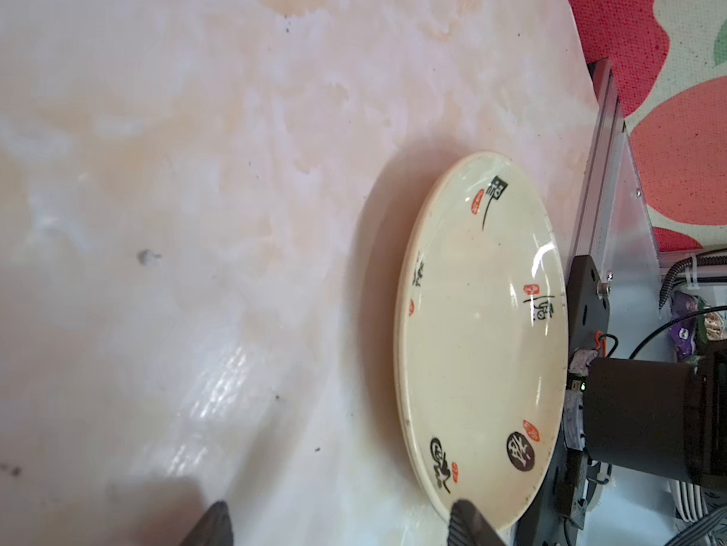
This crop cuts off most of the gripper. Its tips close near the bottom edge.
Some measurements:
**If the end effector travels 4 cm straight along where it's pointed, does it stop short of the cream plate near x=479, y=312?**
yes

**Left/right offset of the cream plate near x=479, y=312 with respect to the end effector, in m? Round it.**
right by 0.07

